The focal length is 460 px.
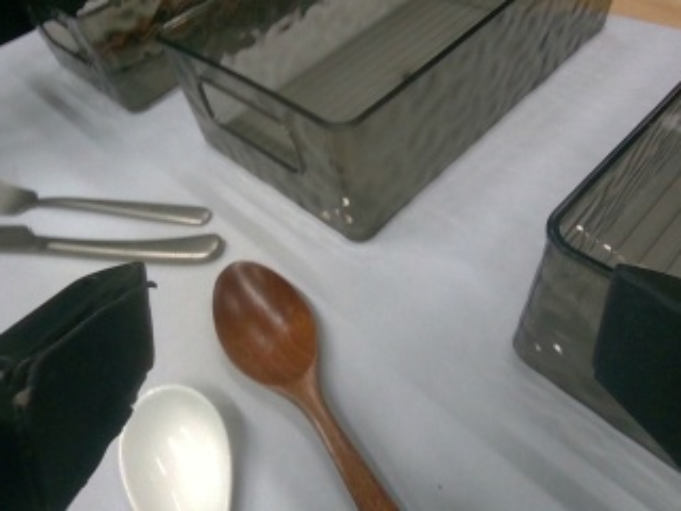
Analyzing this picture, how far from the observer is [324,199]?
230 millimetres

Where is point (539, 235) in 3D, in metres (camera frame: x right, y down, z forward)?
(0.097, -0.010, 0.229)

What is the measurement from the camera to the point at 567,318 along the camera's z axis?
0.150 meters

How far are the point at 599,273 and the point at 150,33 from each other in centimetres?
32.4

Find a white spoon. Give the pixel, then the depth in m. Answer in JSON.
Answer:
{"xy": [177, 452], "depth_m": 0.181}

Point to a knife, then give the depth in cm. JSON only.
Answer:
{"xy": [67, 245], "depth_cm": 26.4}

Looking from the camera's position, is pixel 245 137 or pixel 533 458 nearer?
pixel 533 458

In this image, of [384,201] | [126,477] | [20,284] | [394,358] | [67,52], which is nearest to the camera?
[126,477]

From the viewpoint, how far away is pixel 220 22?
27.9cm

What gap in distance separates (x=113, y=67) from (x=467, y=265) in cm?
27.4

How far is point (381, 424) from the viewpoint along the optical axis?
184 mm

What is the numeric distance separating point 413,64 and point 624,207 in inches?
6.93

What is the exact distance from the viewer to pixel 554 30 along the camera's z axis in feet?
0.890

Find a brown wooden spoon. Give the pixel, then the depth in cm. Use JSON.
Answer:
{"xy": [269, 320], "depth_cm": 19.9}

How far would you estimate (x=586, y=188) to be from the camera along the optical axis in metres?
0.144

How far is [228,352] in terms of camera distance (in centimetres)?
19.9

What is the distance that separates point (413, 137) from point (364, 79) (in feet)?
0.417

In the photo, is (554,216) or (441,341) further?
(441,341)

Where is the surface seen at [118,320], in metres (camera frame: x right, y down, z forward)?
(-0.035, 0.010, 0.071)

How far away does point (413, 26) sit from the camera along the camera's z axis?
0.361 m

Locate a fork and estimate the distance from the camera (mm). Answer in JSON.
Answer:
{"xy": [77, 199], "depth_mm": 290}
